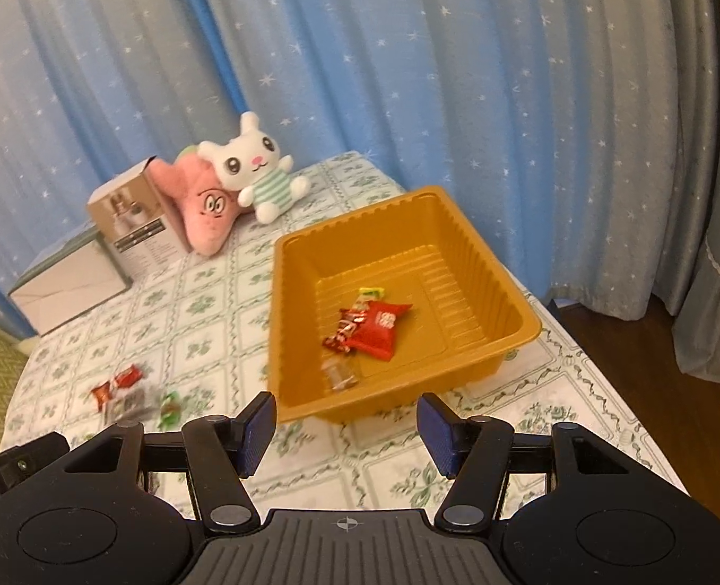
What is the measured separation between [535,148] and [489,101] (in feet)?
0.65

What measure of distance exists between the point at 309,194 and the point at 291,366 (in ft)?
1.49

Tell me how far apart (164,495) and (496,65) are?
3.106 ft

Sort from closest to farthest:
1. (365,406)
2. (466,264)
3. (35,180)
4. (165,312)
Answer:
1. (365,406)
2. (466,264)
3. (165,312)
4. (35,180)

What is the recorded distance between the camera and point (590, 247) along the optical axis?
108.2cm

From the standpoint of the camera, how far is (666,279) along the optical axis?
1046mm

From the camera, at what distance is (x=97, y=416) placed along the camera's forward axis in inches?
16.81

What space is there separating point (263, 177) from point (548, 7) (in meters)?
0.74

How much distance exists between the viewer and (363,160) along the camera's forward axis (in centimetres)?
77.3

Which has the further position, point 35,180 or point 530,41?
point 35,180

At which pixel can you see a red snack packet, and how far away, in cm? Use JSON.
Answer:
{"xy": [379, 329], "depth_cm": 37.8}

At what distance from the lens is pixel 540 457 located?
0.08 m

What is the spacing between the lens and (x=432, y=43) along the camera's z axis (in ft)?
2.38

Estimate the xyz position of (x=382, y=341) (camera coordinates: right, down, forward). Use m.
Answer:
(0.022, 0.047, 0.376)

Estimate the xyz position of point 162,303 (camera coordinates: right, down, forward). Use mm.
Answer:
(-314, 16, 578)

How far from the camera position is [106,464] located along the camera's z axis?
0.228 ft

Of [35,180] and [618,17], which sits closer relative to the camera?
[618,17]

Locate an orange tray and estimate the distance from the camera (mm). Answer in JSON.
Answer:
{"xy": [485, 262], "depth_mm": 337}

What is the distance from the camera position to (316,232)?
47.5cm

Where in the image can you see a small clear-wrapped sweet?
(340, 372)

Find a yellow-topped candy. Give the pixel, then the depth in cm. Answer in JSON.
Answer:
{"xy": [370, 294], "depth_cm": 43.5}
